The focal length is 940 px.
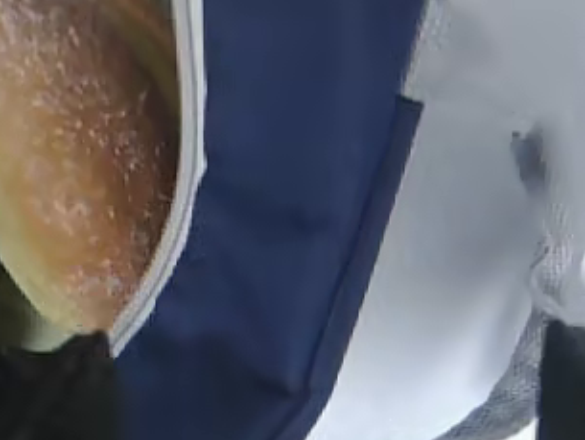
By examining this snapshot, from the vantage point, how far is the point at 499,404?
0.294 metres

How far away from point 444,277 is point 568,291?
0.127 feet

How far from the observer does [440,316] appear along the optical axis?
303mm

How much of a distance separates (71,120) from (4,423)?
0.432ft

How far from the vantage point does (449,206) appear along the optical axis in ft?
0.964

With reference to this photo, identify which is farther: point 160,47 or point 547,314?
point 547,314

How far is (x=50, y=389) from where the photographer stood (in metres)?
0.102

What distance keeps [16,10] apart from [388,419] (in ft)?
0.578

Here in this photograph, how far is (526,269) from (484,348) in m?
0.029

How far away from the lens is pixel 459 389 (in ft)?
0.989

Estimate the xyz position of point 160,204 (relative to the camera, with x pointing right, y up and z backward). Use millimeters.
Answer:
(-31, 4, -222)

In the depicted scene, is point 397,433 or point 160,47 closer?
point 160,47

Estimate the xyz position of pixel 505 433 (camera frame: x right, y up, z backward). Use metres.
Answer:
(0.066, -0.066, -0.290)

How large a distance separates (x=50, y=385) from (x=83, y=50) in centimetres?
13.2

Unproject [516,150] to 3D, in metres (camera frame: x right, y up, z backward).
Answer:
(0.069, 0.021, -0.286)

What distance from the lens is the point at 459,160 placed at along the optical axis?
0.289 metres

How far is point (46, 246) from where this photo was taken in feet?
0.742

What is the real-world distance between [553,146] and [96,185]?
0.141m

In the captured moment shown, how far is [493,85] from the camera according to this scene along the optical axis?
0.286 metres

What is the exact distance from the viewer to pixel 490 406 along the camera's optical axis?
29.5cm
